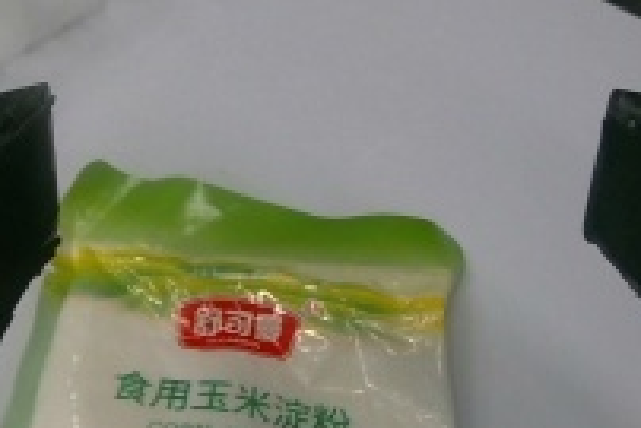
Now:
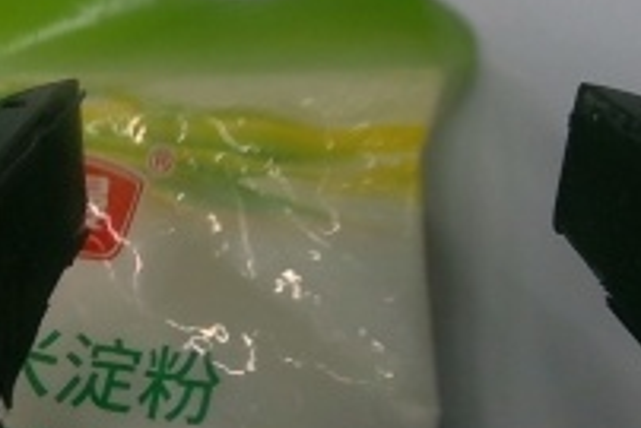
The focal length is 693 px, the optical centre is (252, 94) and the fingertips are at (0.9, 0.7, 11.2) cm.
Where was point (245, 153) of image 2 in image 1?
[354, 307]
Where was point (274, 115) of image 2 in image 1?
[368, 292]
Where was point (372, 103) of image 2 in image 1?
[417, 285]
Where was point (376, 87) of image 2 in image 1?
[418, 277]
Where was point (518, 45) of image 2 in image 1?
[490, 263]
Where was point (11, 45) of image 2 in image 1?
[214, 238]
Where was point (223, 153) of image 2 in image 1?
[342, 305]
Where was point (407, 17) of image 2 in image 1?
[428, 239]
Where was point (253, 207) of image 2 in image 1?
[361, 334]
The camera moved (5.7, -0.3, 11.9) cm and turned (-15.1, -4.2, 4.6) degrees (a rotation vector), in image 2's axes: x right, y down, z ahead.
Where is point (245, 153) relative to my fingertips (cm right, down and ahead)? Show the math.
In image 1: (354, 307)
Lens distortion: small
With the camera's turn undone = (354, 307) rotated by (15.1, 4.2, -4.6) degrees = (410, 109)
Parallax in x = 410 - 245 = 165 px
Pixels from centre = 410 - 252 = 158 px
Depth = (focal length · move right - pixels from centre · move ahead) / parallax = (693 · 5.7 - 158 · 11.9) / 165 = (3950.1 - 1880.2) / 165 = 2069.9 / 165 = 12.5 cm
Right of the camera = (x - centre x) · depth / focal length = (245 - 252) · 12.5 / 693 = -0.1 cm
Down from the camera = (y - centre y) · depth / focal length = (153 - 94) · 12.5 / 693 = 1.1 cm
From the fingertips = (right, down, depth) - fingertips = (-0.1, 1.1, 12.5) - (0.9, 0.7, 11.2) = (-1.0, 0.4, 1.3) cm
Between the fingers? maybe
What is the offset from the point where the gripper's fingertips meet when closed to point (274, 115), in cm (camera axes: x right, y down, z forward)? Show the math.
In image 1: (368, 292)
Lens distortion: small
With the camera's turn undone = (368, 292) rotated by (15.1, 4.2, -4.6) degrees = (424, 94)
Parallax in x = 424 - 274 = 150 px
Pixels from centre = 424 - 252 = 172 px
Depth = (focal length · move right - pixels from centre · move ahead) / parallax = (693 · 5.7 - 172 · 11.9) / 150 = (3950.1 - 2046.8) / 150 = 1903.3 / 150 = 12.7 cm
Right of the camera = (x - centre x) · depth / focal length = (274 - 252) · 12.7 / 693 = 0.4 cm
Down from the camera = (y - centre y) · depth / focal length = (115 - 94) · 12.7 / 693 = 0.4 cm
From the fingertips = (right, down, depth) - fingertips = (0.4, 0.4, 12.7) - (0.9, 0.7, 11.2) = (-0.5, -0.3, 1.5) cm
Between the fingers? maybe
